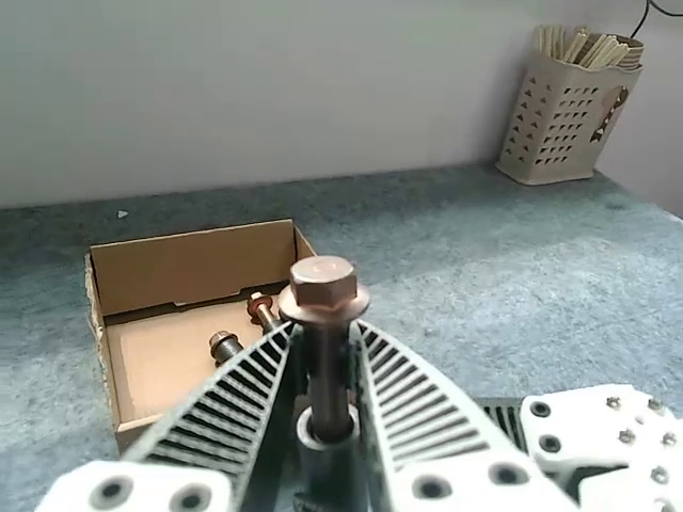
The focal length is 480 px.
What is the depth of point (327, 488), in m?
0.127
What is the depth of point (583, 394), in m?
0.135
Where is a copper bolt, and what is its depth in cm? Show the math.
Pixel: (323, 290)
Edge pixels: (324, 256), (324, 442)
Span in the image = 442 - 256 = 186 px
True span ≈ 4.8 cm
Distance from the camera = focal length * true span / span in the image = 480 * 4.8 / 186 = 12.4 cm
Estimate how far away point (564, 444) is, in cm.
12.5
